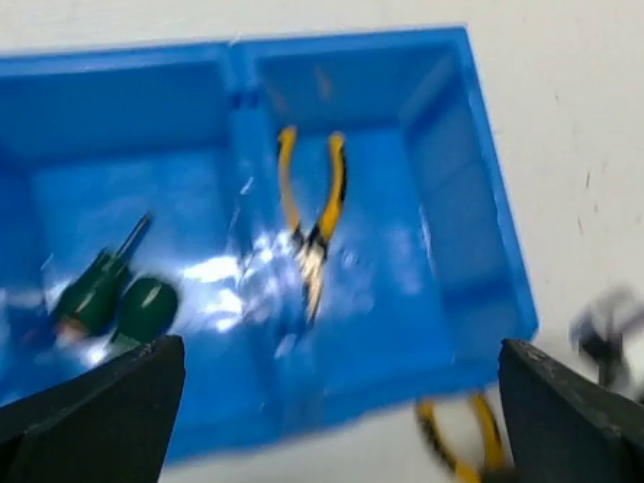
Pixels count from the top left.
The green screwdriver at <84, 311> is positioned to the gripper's left.
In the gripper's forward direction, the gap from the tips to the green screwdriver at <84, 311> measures 13.2 cm.
